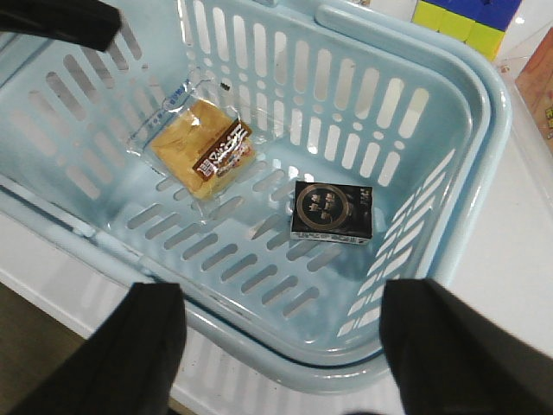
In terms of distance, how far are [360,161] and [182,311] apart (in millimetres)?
310

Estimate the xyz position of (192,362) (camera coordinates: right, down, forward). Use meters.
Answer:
(-0.071, 0.144, 0.374)

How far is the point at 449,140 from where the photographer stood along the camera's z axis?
29.2 centimetres

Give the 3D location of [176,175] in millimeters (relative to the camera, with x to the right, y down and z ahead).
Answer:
(-90, -20, 395)

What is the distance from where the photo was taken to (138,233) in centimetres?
41.9

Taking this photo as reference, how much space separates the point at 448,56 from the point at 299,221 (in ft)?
0.60

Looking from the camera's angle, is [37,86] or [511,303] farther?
[511,303]

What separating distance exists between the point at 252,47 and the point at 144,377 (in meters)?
0.32

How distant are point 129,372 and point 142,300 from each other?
0.03 meters

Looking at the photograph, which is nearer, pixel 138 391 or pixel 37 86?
pixel 138 391

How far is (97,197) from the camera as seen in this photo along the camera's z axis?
41.1 cm

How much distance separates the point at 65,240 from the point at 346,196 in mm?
251

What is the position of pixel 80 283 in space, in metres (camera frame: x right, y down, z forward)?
(-0.183, 0.081, 0.408)

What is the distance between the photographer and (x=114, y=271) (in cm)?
21.6

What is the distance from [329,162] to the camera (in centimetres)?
42.5

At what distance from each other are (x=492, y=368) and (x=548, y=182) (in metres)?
0.43

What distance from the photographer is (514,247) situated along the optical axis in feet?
1.33

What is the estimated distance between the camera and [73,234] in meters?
0.23

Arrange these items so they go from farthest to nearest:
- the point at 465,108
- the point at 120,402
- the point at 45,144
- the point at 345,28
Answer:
the point at 45,144 > the point at 345,28 > the point at 465,108 > the point at 120,402

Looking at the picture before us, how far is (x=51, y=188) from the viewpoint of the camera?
350 mm

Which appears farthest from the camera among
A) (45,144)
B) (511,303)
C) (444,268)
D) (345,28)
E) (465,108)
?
(511,303)

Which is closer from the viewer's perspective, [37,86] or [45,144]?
[37,86]

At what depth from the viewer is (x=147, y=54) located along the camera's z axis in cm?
39.0
